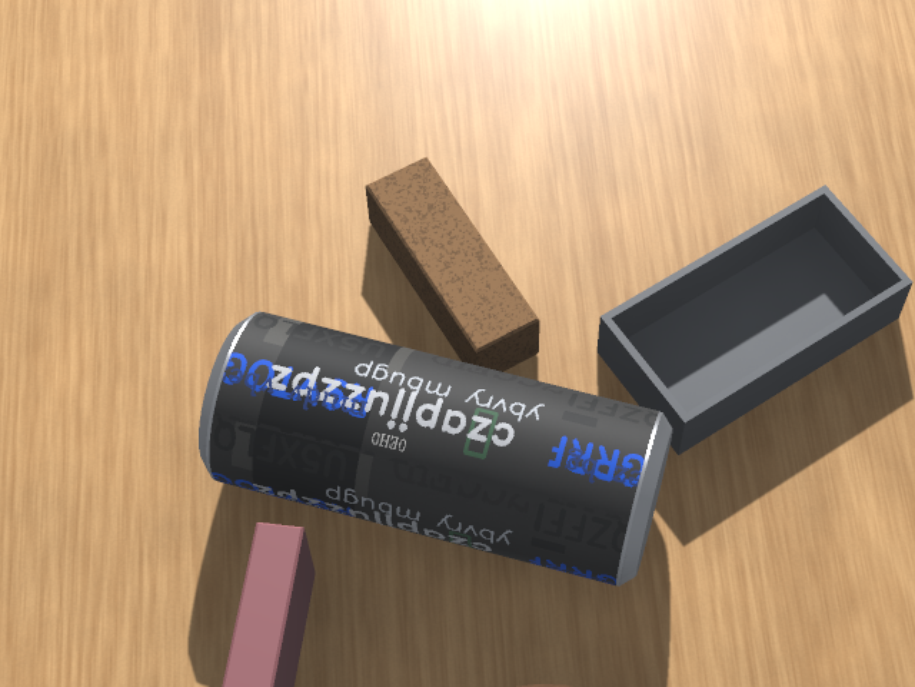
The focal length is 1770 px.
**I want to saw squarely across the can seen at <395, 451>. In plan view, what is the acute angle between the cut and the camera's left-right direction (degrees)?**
71 degrees.

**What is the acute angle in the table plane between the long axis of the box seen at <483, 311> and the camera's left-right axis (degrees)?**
60 degrees.

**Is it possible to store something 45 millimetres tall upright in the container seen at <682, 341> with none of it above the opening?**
No.

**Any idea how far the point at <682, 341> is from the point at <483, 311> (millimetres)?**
68 millimetres.

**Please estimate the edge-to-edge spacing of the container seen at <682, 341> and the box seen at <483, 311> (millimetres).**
19 millimetres.

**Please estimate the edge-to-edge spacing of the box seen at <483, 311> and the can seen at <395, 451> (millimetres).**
10 millimetres.

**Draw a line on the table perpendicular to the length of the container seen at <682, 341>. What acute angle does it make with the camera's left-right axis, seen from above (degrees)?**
59 degrees.

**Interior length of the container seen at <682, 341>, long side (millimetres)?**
86 millimetres.

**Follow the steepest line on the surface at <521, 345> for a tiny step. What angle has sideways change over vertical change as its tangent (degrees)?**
0 degrees.

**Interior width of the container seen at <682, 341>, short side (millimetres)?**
40 millimetres.

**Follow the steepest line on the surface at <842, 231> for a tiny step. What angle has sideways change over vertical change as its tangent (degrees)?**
0 degrees.

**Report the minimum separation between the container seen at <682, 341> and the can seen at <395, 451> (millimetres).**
7 millimetres.

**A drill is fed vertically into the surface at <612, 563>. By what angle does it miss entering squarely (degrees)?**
73 degrees.

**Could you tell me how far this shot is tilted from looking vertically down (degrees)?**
29 degrees.

